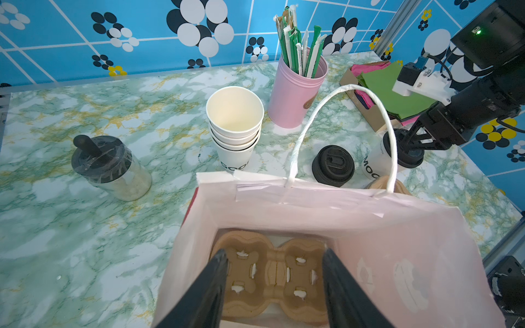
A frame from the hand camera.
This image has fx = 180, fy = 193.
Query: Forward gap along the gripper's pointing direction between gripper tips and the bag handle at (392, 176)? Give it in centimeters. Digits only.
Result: 5.1
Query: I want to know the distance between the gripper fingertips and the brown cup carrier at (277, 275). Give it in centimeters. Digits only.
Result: 24.0
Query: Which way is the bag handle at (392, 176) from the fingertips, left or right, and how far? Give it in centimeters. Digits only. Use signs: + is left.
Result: -8.9
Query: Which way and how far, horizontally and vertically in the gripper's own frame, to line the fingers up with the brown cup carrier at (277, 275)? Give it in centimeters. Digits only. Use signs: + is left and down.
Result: (-0.9, 20.9)
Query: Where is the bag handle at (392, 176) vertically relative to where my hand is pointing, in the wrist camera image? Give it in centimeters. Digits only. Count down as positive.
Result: -1.1
